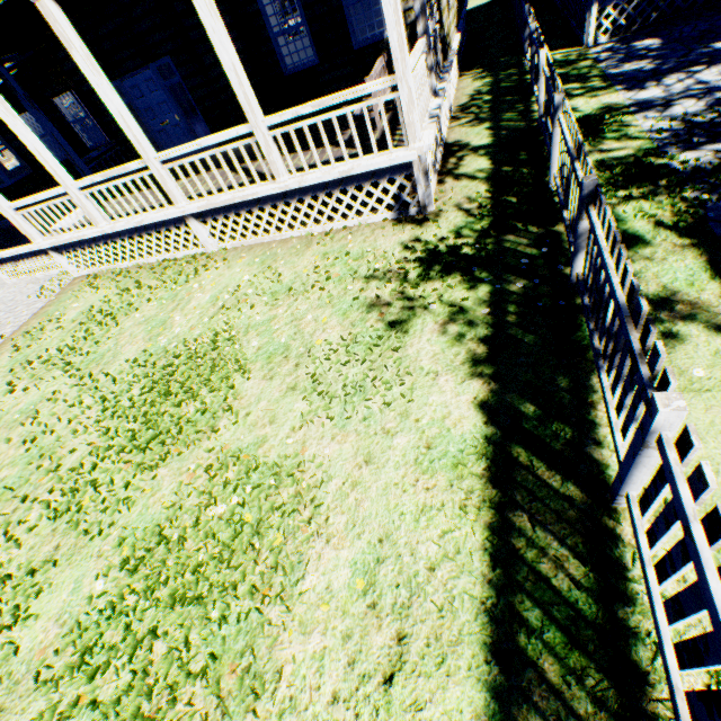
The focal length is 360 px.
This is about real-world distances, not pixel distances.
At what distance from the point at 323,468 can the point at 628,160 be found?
21.5 ft

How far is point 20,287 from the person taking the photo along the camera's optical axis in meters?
11.2

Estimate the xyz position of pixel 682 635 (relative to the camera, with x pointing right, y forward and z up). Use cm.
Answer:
(195, 218, -167)

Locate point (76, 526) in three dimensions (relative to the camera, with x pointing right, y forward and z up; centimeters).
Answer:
(-328, 416, -192)

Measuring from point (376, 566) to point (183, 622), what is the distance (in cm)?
177

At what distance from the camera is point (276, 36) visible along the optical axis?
9.04 metres

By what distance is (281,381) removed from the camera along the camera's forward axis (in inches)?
187

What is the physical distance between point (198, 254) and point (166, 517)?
21.4ft

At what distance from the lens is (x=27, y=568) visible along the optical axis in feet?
13.2

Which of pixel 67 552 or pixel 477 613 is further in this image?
pixel 67 552

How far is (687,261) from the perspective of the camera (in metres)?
4.01

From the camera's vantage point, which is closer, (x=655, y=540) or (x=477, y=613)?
(x=655, y=540)

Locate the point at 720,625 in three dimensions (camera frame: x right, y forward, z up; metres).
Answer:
(1.42, 1.43, -1.05)

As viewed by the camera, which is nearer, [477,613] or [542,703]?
[542,703]

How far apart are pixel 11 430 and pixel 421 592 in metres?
7.07

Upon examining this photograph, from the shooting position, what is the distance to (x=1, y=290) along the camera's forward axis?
38.2 ft

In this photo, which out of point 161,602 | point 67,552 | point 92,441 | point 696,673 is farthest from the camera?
point 92,441

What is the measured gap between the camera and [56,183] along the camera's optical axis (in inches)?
554

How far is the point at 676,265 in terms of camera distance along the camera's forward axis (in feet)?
13.2

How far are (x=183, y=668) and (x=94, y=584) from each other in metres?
1.53

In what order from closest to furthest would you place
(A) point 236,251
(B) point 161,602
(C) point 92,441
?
(B) point 161,602 < (C) point 92,441 < (A) point 236,251

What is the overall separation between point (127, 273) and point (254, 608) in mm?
9015

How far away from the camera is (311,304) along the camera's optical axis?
571 cm
